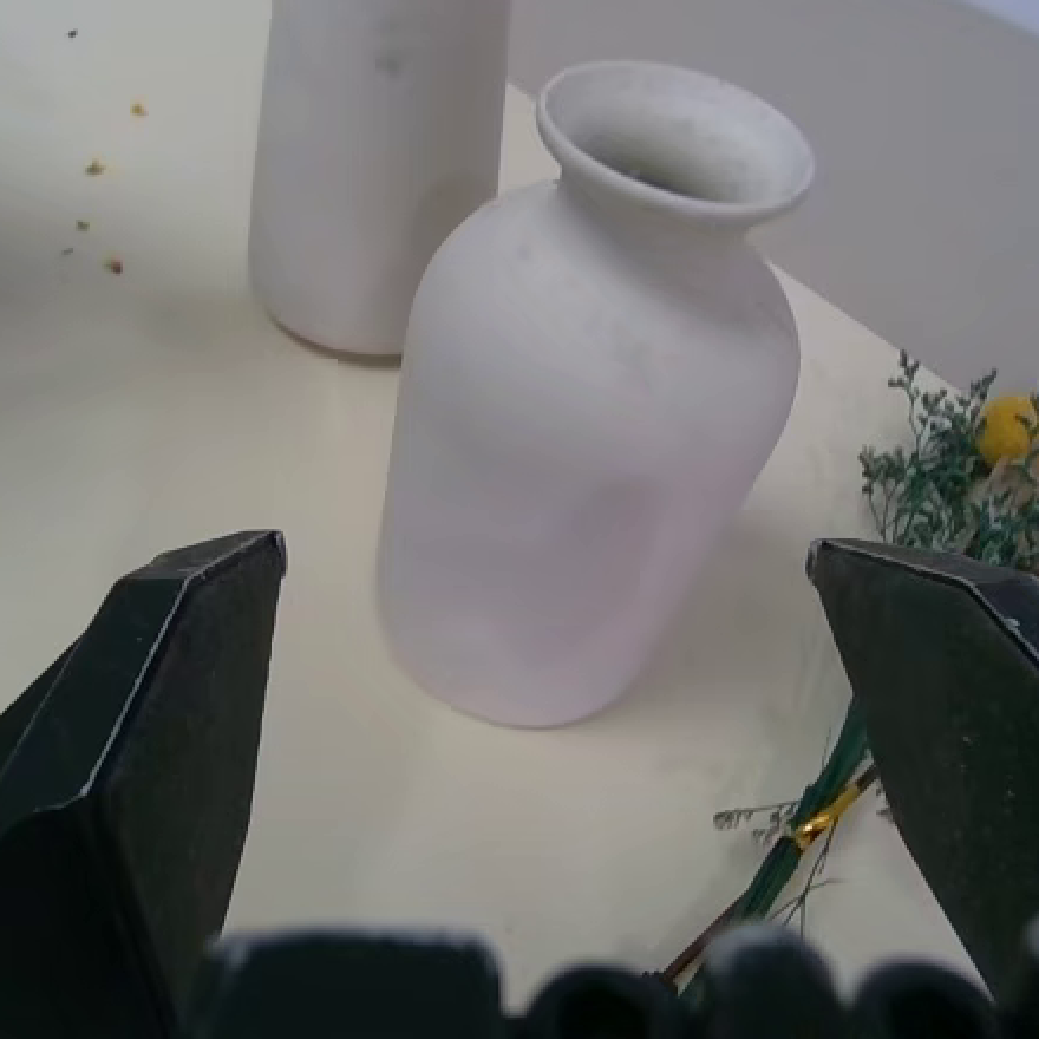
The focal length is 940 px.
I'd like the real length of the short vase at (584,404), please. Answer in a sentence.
The estimate for the length of the short vase at (584,404) is 15.6 centimeters.
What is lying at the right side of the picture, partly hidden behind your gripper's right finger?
A bunch of dried flowers
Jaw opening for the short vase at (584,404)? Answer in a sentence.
Measured across, the short vase at (584,404) comes to 8.0 centimeters.
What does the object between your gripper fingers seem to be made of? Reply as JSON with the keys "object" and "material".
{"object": "vase", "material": "ceramic or frosted glass with a matte finish"}
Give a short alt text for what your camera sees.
Pale vases and dried flowers on a table
